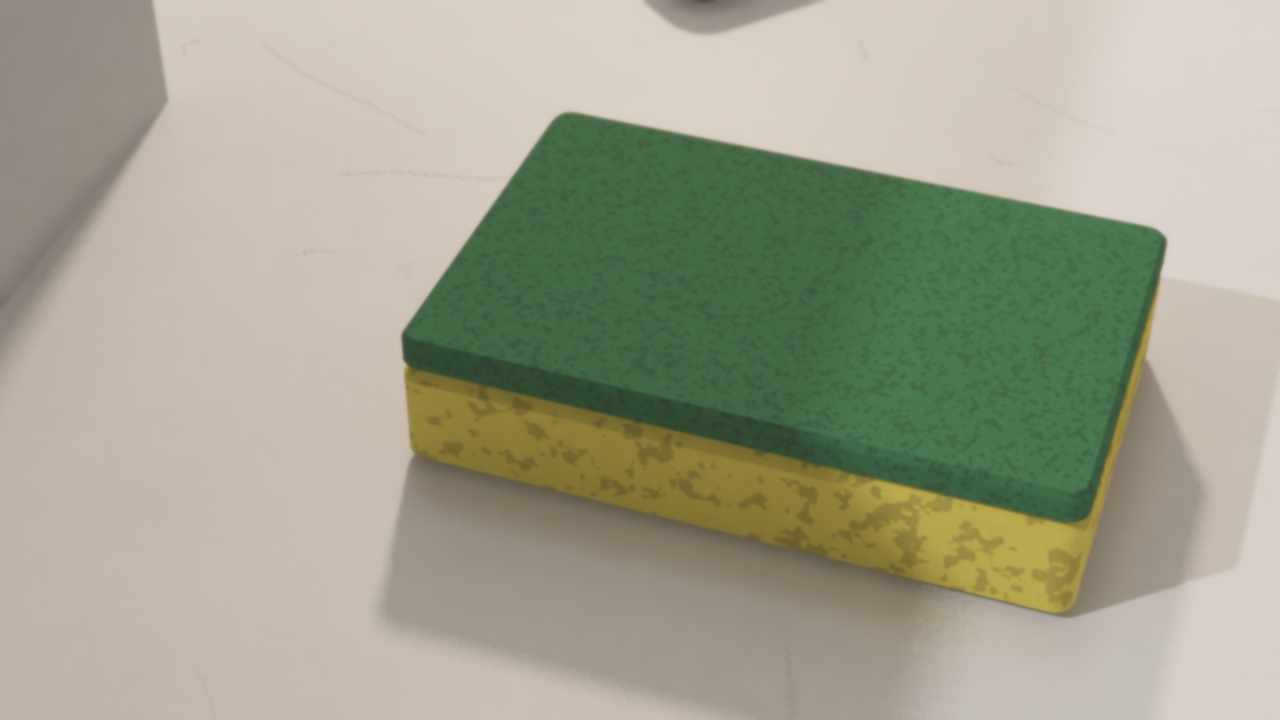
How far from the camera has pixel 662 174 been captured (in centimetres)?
37.3

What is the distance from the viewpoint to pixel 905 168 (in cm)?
41.9

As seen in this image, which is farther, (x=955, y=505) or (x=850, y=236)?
(x=850, y=236)

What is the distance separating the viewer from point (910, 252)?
0.356 m

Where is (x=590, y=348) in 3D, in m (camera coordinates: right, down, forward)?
(-0.008, -0.002, 0.337)

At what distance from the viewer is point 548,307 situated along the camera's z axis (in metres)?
0.345

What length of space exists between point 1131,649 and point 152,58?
219 mm

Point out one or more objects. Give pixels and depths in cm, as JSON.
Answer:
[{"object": "sponge", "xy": [793, 354], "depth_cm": 33.6}]

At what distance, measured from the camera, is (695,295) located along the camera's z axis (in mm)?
347

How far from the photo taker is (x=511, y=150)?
424mm

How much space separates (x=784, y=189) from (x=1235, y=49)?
13.2 cm

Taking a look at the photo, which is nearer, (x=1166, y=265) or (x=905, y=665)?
(x=905, y=665)

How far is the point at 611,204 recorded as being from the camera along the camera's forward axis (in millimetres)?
366

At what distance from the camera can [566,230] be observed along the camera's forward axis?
36.1 centimetres

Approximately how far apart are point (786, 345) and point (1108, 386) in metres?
0.048

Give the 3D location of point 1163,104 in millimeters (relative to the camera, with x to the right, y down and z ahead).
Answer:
(103, -50, 436)

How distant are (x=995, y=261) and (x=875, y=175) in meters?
0.030

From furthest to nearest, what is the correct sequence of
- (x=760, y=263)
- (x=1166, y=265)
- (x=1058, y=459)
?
(x=1166, y=265) → (x=760, y=263) → (x=1058, y=459)
